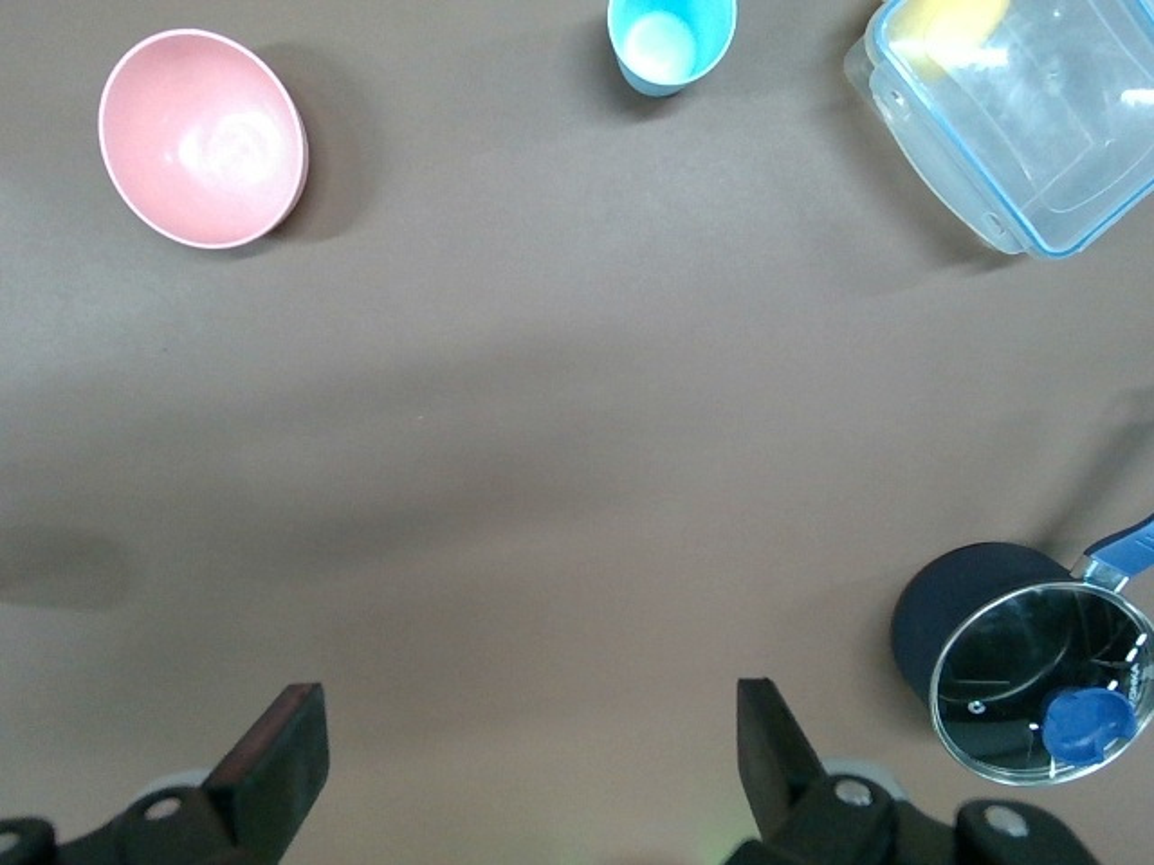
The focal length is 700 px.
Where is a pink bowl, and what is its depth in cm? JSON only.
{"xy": [204, 136], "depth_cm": 49.3}
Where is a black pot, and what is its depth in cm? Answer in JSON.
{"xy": [938, 622], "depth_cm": 52.7}
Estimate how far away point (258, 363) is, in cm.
54.6
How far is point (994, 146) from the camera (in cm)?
43.5
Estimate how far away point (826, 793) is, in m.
0.105
